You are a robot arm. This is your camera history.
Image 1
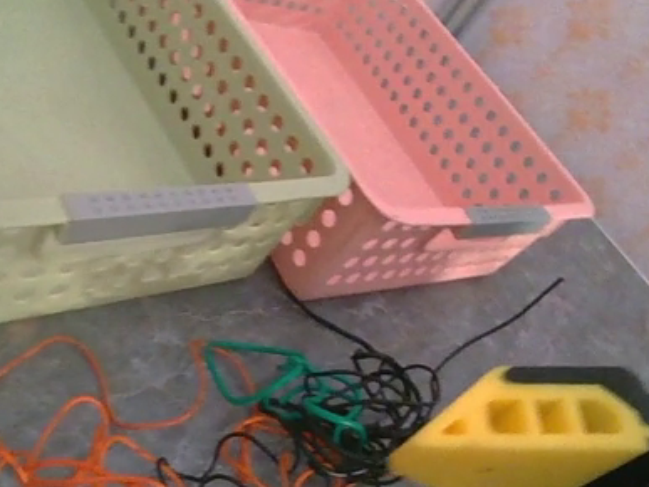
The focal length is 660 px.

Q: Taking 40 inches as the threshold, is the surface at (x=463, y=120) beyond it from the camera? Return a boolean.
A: false
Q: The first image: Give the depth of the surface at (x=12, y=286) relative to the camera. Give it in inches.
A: 9.2 inches
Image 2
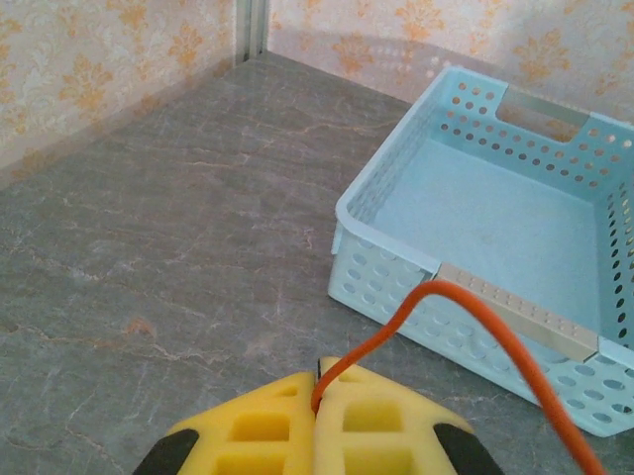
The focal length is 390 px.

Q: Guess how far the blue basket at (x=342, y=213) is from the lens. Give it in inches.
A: 8.4 inches
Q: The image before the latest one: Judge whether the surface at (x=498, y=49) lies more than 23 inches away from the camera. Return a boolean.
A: true
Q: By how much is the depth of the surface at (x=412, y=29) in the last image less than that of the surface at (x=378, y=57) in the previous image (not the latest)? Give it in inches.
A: 3.9 inches
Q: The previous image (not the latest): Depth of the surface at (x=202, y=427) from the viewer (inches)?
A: 10.9 inches
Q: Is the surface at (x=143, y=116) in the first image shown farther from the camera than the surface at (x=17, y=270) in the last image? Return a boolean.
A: true
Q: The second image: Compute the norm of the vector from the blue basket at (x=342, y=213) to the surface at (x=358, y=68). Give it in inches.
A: 14.9 inches
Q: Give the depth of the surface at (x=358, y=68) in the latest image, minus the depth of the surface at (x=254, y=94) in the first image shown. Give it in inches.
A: 7.0 inches
